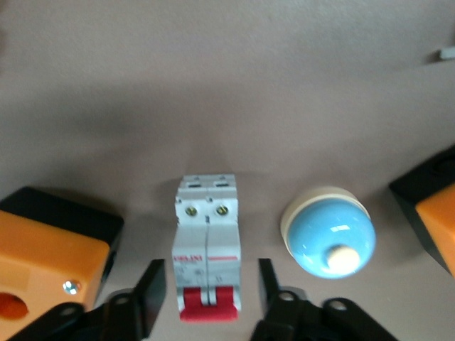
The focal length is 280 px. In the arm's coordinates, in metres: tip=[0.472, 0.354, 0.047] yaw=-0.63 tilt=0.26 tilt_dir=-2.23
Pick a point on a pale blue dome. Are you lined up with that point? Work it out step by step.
Pale blue dome: at (328, 231)
Going straight down, the gripper lands at: (211, 271)
Gap right in the image ≈ 0.073 m
Gap up in the image ≈ 0.017 m
Image right, in the arm's axes = (cos(yaw), sin(yaw)) = (cos(-0.63), sin(-0.63)) = (0.808, -0.589)
Image up, in the arm's axes = (-sin(yaw), cos(yaw)) = (0.589, 0.808)
Move = gap right × image right + gap up × image up = 0.073 × (0.808, -0.589) + 0.017 × (0.589, 0.808) = (0.069, -0.029) m
Target = tip + move = (0.472, 0.354) + (0.069, -0.029) = (0.541, 0.325) m
Distance to move = √(0.069² + (-0.029)²) = 0.075 m
Lined up (within 0.02 m)? 0.075 ≥ 0.02, so no
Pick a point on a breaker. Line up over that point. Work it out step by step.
Breaker: at (207, 249)
Going straight down, the gripper lands at: (211, 271)
Gap right in the image ≈ -0.001 m
Gap up in the image ≈ 0.023 m
Image right, in the arm's axes = (cos(yaw), sin(yaw)) = (cos(-0.63), sin(-0.63)) = (0.808, -0.589)
Image up, in the arm's axes = (-sin(yaw), cos(yaw)) = (0.589, 0.808)
Move = gap right × image right + gap up × image up = -0.001 × (0.808, -0.589) + 0.023 × (0.589, 0.808) = (0.013, 0.019) m
Target = tip + move = (0.472, 0.354) + (0.013, 0.019) = (0.485, 0.373) m
Distance to move = √(0.013² + 0.019²) = 0.023 m
Lined up already (within 0.02 m)? 0.023 ≥ 0.02, so no
